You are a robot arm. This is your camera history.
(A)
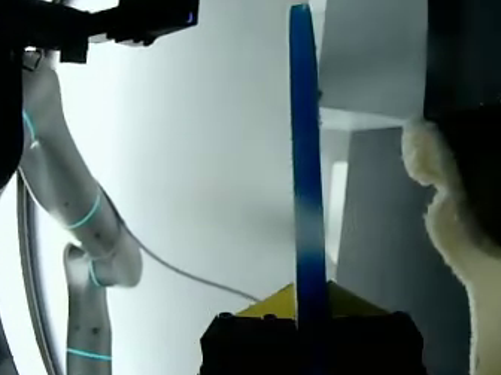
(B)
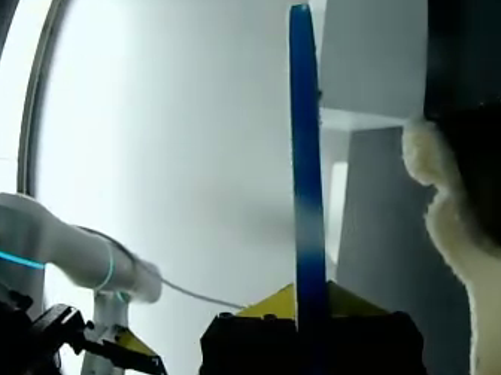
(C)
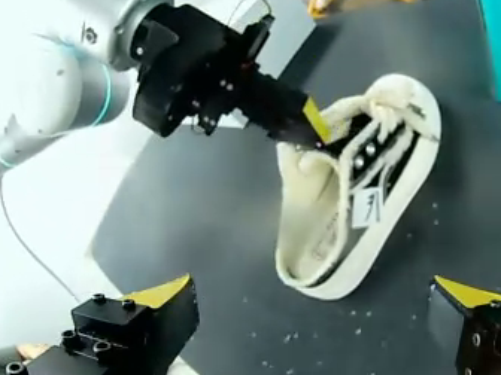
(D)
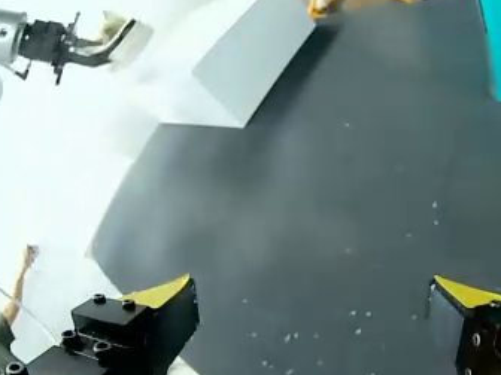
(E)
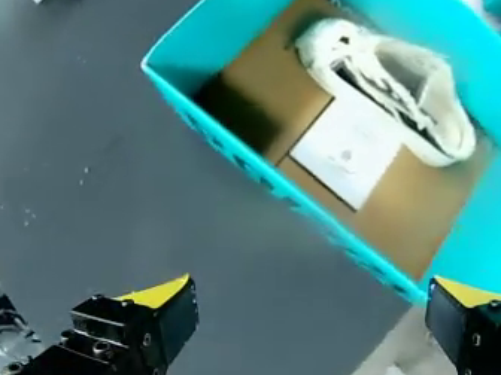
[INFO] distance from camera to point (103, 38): 0.4 m
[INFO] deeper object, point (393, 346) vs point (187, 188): point (393, 346)
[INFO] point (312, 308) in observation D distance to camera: 0.3 m
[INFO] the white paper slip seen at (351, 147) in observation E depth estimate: 0.4 m
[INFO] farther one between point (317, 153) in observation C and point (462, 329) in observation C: point (317, 153) in observation C
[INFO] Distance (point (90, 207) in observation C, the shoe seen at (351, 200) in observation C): 1.5 m
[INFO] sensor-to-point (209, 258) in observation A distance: 1.6 m
